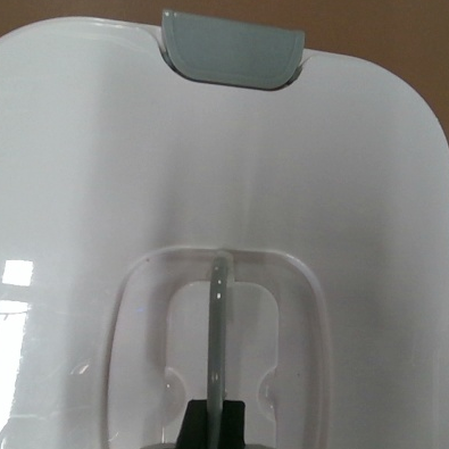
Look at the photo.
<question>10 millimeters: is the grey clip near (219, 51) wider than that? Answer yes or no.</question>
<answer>Yes.</answer>
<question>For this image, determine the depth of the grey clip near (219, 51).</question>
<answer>190 millimeters.</answer>
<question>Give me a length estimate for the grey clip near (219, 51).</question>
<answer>58 millimeters.</answer>
